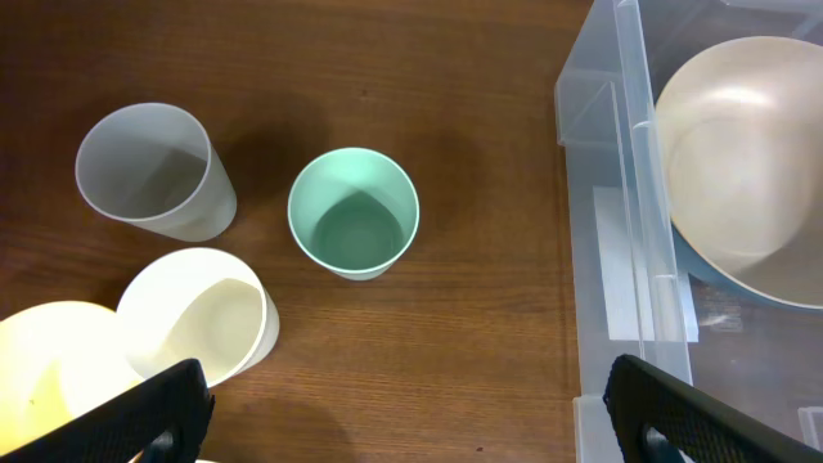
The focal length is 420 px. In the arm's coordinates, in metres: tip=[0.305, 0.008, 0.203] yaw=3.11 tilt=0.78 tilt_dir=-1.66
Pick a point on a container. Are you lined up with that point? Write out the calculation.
Container: at (738, 355)
Going straight down, the gripper lands at: (392, 374)
Error right in the picture ≈ 0.267 m
Error up in the picture ≈ 0.015 m
Picture right, in the arm's axes = (cos(yaw), sin(yaw)) = (cos(3.11), sin(3.11)) = (-1.000, 0.032)
Picture up, in the arm's axes = (-sin(yaw), cos(yaw)) = (-0.032, -1.000)
Move = error right × picture right + error up × picture up = 0.267 × (-1.000, 0.032) + 0.015 × (-0.032, -1.000) = (-0.267, -0.006) m
Target = tip + move = (0.305, 0.008) + (-0.267, -0.006) = (0.038, 0.002) m
Length of the move = √((-0.267)² + (-0.006)²) = 0.267 m
Lined up (within 0.02 m)? 0.267 ≥ 0.02, so no
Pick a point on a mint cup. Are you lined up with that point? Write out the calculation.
Mint cup: at (352, 198)
Going straight down, the gripper lands at: (392, 374)
Error right in the picture ≈ -0.033 m
Error up in the picture ≈ 0.126 m
Picture right, in the arm's axes = (cos(yaw), sin(yaw)) = (cos(3.11), sin(3.11)) = (-1.000, 0.032)
Picture up, in the arm's axes = (-sin(yaw), cos(yaw)) = (-0.032, -1.000)
Move = error right × picture right + error up × picture up = -0.033 × (-1.000, 0.032) + 0.126 × (-0.032, -1.000) = (0.029, -0.127) m
Target = tip + move = (0.305, 0.008) + (0.029, -0.127) = (0.334, -0.119) m
Length of the move = √(0.029² + (-0.127)²) = 0.130 m
Lined up (within 0.02 m)? 0.130 ≥ 0.02, so no
